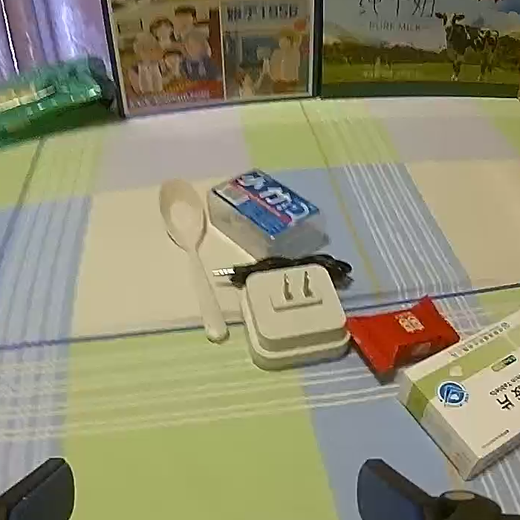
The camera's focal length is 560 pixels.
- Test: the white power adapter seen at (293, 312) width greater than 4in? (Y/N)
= N.
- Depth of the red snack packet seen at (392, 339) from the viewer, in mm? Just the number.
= 331
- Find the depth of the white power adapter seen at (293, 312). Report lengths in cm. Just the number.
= 33.9
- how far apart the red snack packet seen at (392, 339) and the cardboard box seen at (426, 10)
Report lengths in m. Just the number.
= 0.419
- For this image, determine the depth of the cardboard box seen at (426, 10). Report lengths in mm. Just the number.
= 507
